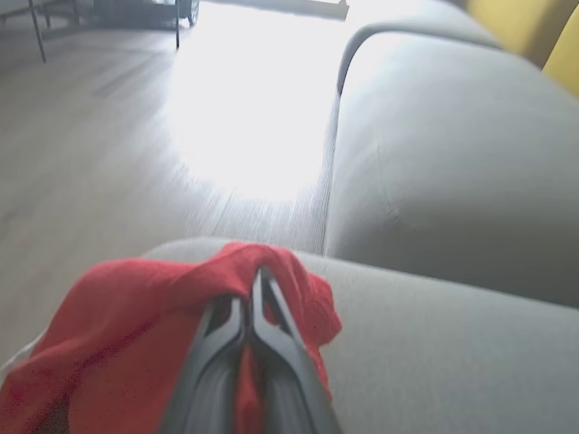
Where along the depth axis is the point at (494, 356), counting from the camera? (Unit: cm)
29.0 cm
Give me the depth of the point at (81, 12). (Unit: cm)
217.1 cm
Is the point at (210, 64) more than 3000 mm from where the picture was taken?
No
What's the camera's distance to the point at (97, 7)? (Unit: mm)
2104 mm
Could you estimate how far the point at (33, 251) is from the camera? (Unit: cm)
75.8 cm
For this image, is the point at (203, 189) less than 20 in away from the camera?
No
